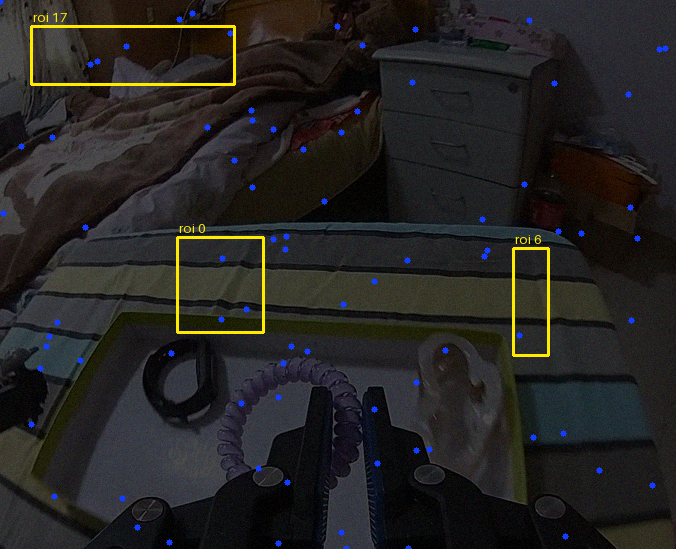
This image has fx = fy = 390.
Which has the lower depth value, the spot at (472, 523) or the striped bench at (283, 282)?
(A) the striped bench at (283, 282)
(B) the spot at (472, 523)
(B)
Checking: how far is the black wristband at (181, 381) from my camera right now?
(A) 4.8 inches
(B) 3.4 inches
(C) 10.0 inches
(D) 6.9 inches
(C)
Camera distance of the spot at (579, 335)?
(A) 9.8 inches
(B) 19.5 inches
(A)
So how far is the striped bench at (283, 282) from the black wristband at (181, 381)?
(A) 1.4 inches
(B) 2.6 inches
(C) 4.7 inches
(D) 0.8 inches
(C)
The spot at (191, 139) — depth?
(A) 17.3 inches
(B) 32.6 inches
(B)
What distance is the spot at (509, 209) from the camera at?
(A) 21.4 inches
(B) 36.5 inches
(B)
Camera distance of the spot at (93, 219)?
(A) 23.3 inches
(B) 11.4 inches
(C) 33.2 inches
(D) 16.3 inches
(A)
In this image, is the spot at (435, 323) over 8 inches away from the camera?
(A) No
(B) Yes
(B)
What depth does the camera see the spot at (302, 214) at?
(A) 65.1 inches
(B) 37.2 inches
(B)
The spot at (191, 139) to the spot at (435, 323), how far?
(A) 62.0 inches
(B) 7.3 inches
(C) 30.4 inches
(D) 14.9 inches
(C)
